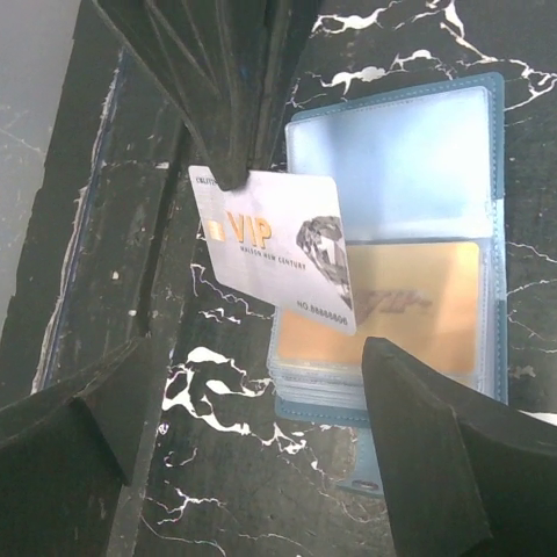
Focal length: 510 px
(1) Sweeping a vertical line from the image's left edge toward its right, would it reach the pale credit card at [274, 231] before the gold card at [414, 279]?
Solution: yes
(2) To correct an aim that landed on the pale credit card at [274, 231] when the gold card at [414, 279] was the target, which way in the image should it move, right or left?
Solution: right
